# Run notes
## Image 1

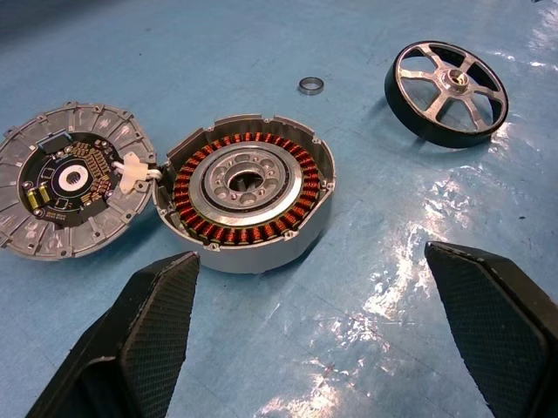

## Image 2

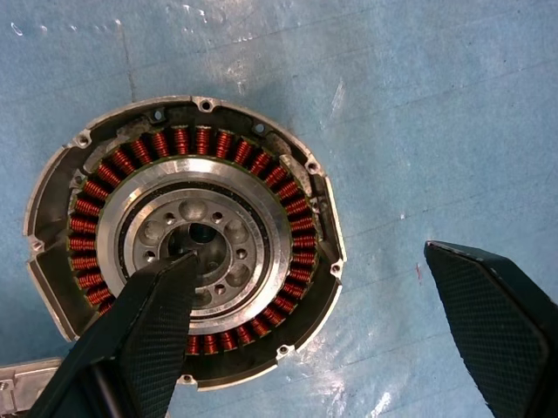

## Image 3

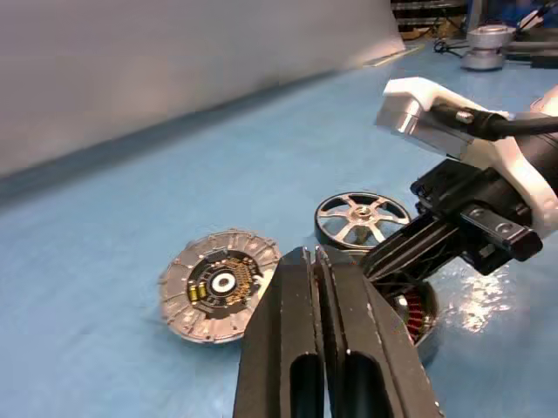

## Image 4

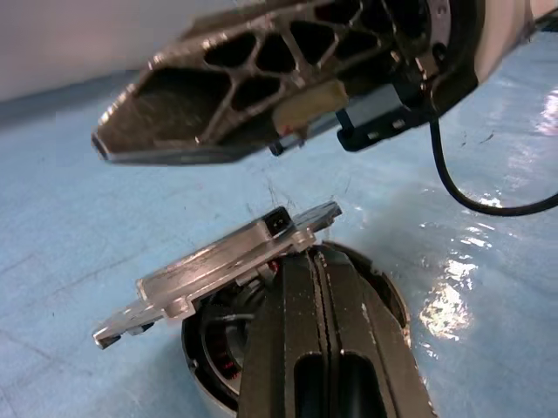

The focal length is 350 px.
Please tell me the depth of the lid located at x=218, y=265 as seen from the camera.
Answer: Looks like 0.106 m.
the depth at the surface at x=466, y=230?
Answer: Approximately 0.234 m.
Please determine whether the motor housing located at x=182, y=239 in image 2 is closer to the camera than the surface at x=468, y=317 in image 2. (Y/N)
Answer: N
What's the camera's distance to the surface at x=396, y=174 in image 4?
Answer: Maybe 0.296 m.
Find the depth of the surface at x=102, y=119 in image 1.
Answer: I'd say 0.189 m.
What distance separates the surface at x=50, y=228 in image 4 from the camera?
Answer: Looks like 0.249 m.
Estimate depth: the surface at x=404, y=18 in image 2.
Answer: Somewhere near 0.126 m.
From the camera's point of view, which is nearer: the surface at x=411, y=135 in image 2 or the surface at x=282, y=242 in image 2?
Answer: The surface at x=282, y=242 in image 2 is nearer the lens.
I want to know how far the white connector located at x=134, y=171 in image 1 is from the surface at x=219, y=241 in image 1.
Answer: Just about 0.060 m.
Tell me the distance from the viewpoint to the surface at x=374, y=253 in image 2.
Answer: Depth: 0.151 m.
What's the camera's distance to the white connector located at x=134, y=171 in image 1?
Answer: 0.176 m from the camera.
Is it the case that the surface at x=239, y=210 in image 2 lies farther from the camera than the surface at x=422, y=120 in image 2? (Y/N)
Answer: N
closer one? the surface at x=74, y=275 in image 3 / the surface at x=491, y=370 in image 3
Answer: Looks like the surface at x=491, y=370 in image 3.
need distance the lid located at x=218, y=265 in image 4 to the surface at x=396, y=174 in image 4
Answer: That's roughly 0.230 m.
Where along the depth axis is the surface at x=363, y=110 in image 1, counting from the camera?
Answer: Somewhere near 0.253 m.
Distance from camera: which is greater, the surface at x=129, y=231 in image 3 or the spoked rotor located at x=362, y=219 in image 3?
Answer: The surface at x=129, y=231 in image 3 is the more distant one.
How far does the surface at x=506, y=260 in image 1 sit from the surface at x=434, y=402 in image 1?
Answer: approx 0.087 m
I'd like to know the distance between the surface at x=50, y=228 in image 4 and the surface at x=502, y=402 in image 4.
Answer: roughly 0.292 m
